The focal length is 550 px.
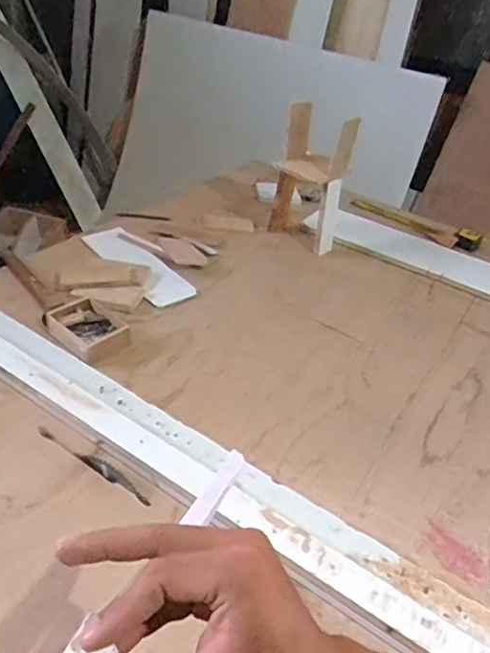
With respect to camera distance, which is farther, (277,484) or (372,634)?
(277,484)

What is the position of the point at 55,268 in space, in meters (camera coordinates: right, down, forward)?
(-0.450, -0.138, 1.315)

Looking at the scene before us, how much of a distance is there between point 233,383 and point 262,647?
863 mm

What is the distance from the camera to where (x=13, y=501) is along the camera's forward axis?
83.4 cm

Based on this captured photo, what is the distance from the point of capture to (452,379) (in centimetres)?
115.4

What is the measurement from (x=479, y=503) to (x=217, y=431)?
1.553 ft

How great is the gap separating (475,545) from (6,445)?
76.6 cm

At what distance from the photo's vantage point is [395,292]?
55.14 inches

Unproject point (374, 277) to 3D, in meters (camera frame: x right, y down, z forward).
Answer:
(0.342, -0.130, 1.450)

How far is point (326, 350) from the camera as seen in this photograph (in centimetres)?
122.8

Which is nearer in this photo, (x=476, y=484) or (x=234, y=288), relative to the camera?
(x=476, y=484)

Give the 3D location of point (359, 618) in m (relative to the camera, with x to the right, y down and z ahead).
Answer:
(0.154, 0.391, 0.741)

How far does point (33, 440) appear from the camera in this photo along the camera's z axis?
0.92m

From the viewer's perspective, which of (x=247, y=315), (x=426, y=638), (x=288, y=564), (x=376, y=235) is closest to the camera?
(x=426, y=638)

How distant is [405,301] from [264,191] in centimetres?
70.3

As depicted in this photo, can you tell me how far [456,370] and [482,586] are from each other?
48.3cm

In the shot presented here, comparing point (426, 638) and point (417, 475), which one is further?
point (417, 475)

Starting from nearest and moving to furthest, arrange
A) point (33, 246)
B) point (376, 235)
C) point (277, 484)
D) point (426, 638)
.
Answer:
1. point (426, 638)
2. point (277, 484)
3. point (376, 235)
4. point (33, 246)

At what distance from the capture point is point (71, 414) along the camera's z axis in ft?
3.11

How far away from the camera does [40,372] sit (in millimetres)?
1006

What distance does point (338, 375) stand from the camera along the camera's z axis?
45.96 inches

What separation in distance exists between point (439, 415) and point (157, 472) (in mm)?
563

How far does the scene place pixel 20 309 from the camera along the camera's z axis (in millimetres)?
1234
